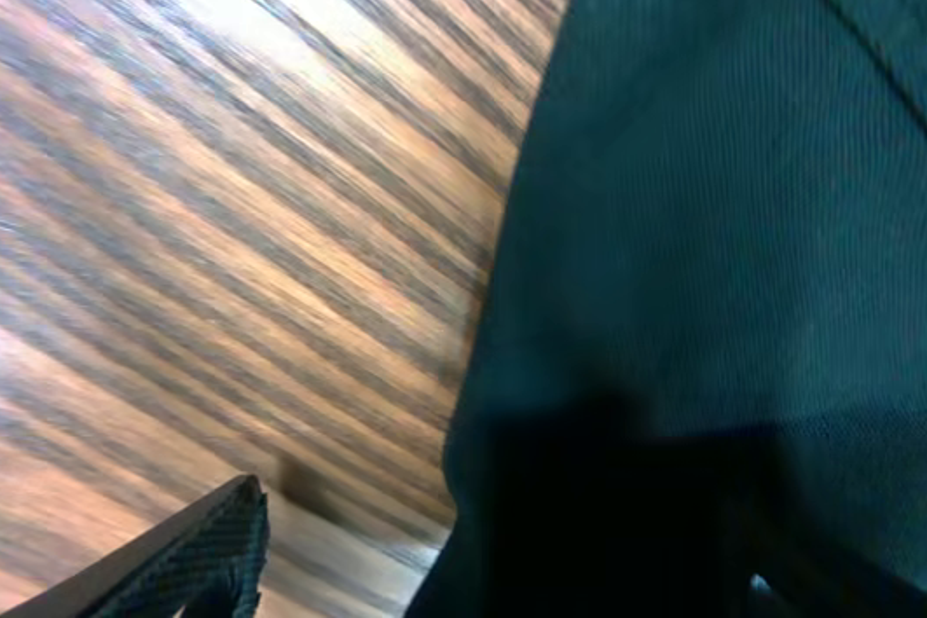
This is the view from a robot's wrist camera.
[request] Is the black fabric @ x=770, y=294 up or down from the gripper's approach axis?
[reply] Up.
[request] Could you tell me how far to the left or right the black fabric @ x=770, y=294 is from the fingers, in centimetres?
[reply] Right by 5.0 centimetres.
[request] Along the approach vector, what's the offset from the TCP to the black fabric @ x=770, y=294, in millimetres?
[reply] ~20 millimetres.
